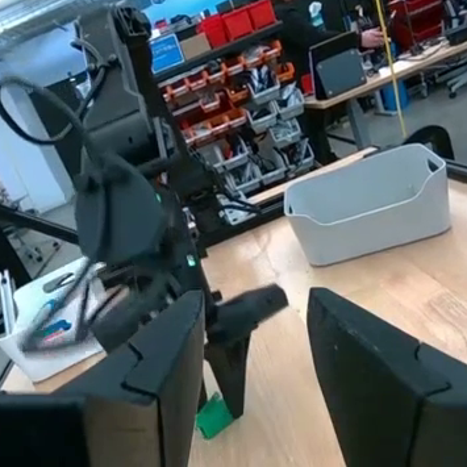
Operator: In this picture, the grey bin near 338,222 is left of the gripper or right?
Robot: Right
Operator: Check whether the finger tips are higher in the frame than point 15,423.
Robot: Yes
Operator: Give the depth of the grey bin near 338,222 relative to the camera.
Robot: 20.2 inches
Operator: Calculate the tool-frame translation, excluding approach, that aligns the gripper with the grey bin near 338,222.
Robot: 5.4 inches right, then 4.4 inches down
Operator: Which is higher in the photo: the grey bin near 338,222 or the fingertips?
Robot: The grey bin near 338,222
